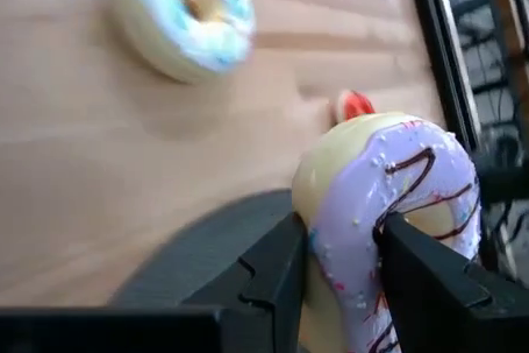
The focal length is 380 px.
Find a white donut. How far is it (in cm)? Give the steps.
Location: (192, 42)
Edge pixels: (119, 18), (254, 18)
Apparent size = 254 - 119 = 135 px
Actual size ~ 7.7 cm
Distance from the camera = focal length * actual size / apparent size = 380 * 7.7 / 135 = 21.7 cm
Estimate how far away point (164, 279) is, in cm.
18.6
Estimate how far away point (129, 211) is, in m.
0.182
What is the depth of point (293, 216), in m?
0.101
